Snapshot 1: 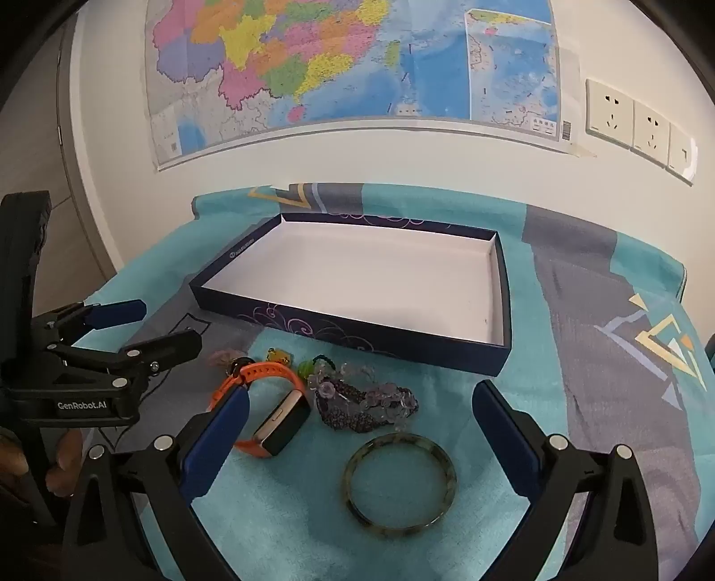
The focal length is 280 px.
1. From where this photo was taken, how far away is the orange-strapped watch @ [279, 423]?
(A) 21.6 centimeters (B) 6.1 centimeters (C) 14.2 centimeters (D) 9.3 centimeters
(C)
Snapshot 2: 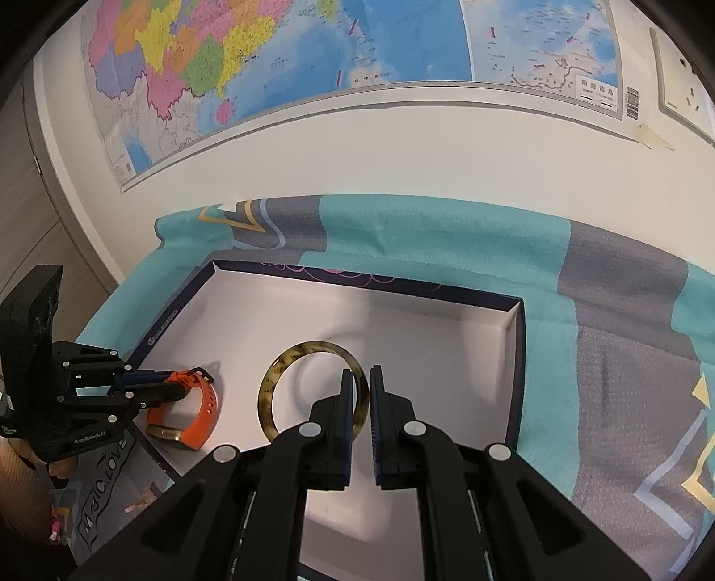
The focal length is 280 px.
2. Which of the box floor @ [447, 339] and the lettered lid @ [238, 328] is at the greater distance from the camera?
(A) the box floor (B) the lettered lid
(B)
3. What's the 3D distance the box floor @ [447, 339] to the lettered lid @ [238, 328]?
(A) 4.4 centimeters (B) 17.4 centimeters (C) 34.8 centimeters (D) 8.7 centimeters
(B)
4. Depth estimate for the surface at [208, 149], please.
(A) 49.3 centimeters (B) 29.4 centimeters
(B)
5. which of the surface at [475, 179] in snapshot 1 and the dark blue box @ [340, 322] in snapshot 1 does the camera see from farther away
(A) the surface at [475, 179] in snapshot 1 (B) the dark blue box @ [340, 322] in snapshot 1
(A)
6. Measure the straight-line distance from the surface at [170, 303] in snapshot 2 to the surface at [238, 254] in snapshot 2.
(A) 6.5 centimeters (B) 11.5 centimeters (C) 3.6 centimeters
(B)
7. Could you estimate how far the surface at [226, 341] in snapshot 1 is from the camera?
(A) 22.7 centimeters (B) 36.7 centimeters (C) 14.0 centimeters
(A)
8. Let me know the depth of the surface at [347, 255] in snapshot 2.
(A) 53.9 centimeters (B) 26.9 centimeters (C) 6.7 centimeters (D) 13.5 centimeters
(B)
